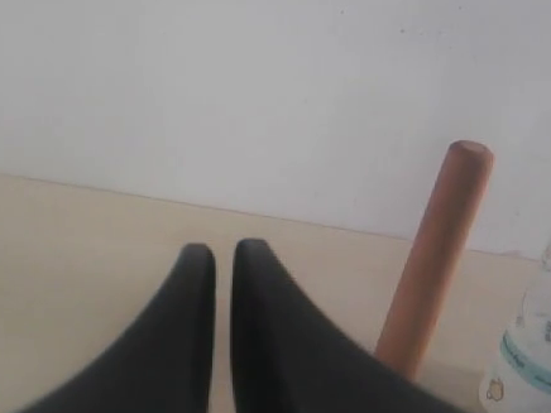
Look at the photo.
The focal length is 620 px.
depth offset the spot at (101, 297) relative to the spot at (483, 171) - 333mm
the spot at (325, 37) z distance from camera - 738mm
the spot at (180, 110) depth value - 787mm
